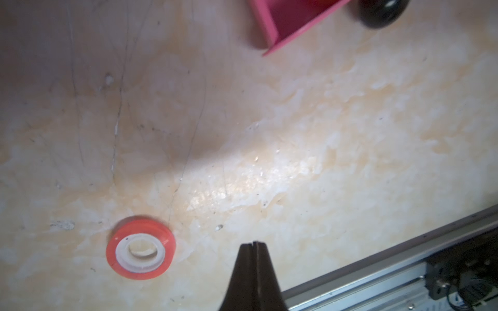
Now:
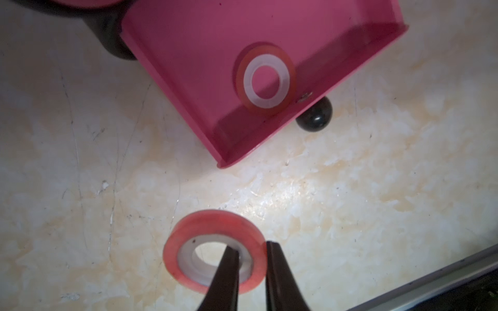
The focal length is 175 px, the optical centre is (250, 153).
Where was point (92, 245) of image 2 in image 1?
[91, 161]
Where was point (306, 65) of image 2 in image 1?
out of view
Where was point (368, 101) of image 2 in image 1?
[430, 13]
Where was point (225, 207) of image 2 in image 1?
[256, 127]
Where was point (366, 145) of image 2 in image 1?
[418, 70]
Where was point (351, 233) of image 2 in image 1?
[385, 173]
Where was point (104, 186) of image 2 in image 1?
[108, 82]
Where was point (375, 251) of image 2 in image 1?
[405, 196]
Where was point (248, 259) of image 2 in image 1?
moved
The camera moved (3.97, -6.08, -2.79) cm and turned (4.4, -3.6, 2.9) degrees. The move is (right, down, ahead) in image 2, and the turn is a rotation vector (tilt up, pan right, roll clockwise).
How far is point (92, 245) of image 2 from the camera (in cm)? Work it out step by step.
Match in image 1: (91, 161)
Lens distortion: small, but non-square pixels can throw off triangulation
Estimated depth ≈ 16.8 cm
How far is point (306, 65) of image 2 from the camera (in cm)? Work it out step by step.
Match in image 1: out of view, so can't triangulate
Estimated depth ≈ 15.8 cm
